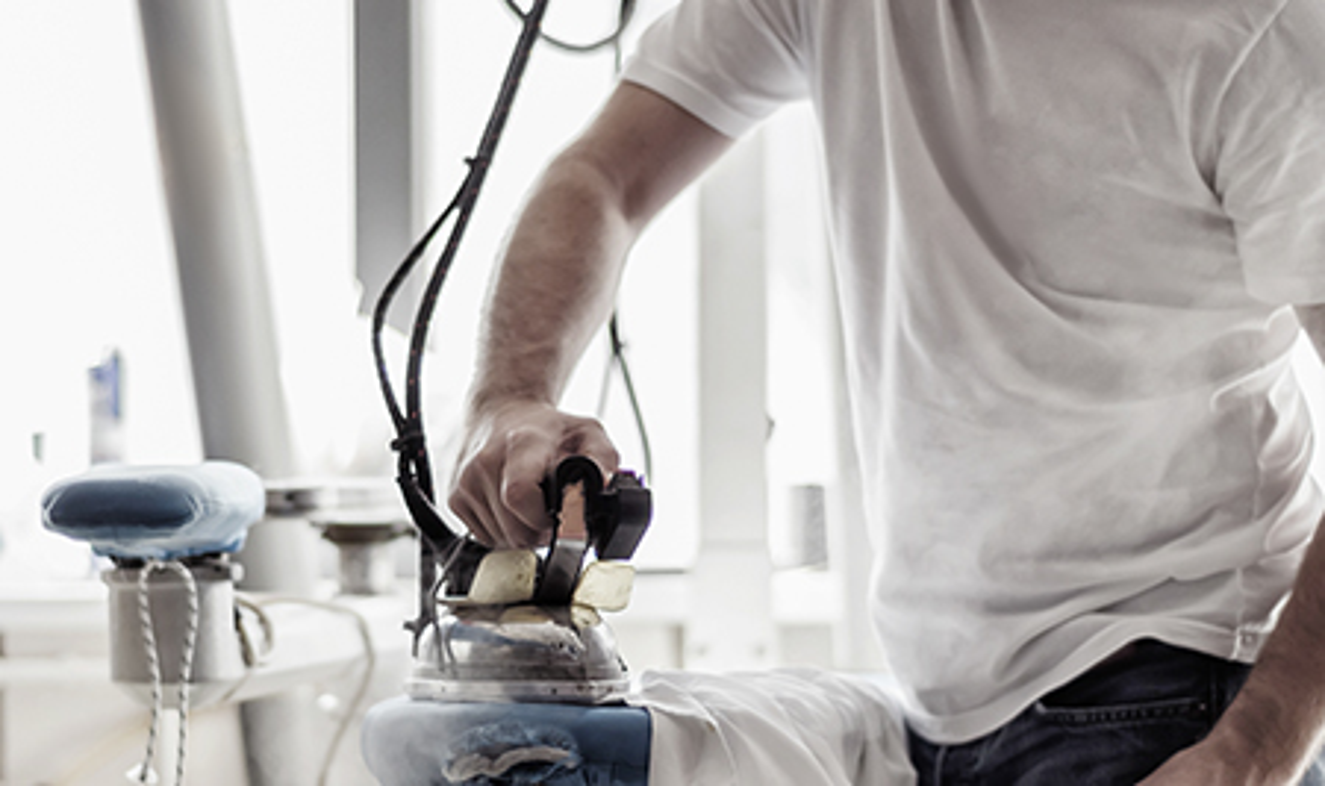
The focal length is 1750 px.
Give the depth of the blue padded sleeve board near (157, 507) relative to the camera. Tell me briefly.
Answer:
Estimated at 4.9 feet.
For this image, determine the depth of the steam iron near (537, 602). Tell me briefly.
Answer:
About 4.1 feet from the camera.
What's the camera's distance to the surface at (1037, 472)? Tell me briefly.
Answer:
Roughly 4.8 feet.
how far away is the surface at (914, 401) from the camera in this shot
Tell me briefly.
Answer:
Approximately 4.9 feet.
